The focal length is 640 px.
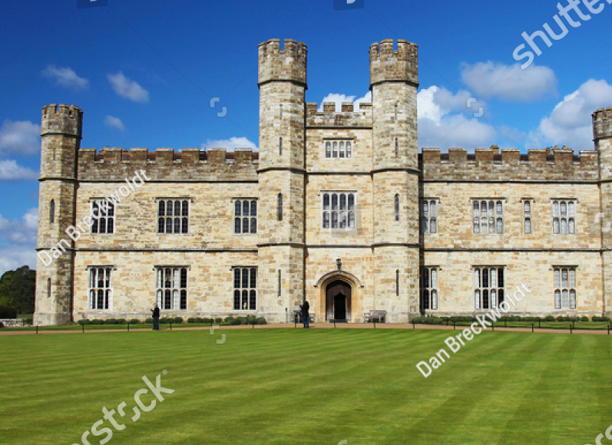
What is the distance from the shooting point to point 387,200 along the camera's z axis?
117ft

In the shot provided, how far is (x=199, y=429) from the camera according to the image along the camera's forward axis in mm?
8262

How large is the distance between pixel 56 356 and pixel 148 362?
3.37 meters

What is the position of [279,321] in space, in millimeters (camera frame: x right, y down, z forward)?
(-1399, 5445, 34879)

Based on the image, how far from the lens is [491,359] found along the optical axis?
15.7 metres

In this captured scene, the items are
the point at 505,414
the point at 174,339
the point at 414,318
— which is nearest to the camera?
the point at 505,414

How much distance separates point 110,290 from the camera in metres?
38.9

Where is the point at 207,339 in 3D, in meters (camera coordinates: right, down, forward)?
(-3.64, 4.37, 23.89)

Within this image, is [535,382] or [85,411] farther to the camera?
[535,382]

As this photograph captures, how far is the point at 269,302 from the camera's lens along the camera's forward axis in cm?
3538

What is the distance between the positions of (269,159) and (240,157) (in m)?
3.56

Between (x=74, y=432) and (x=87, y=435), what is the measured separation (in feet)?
1.19

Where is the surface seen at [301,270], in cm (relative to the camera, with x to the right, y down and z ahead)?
(-23, 274, 3623)

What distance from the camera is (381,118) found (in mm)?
36225

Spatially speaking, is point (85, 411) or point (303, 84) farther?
point (303, 84)

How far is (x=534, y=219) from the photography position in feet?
125

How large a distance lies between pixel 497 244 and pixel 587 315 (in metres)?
6.68

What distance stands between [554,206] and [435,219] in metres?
7.28

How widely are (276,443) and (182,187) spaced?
3311 cm

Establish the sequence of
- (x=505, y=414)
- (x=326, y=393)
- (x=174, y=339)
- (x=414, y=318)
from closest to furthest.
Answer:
1. (x=505, y=414)
2. (x=326, y=393)
3. (x=174, y=339)
4. (x=414, y=318)

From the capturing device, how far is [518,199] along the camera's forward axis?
3846cm

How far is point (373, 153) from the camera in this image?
36863 millimetres

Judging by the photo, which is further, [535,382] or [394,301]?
[394,301]
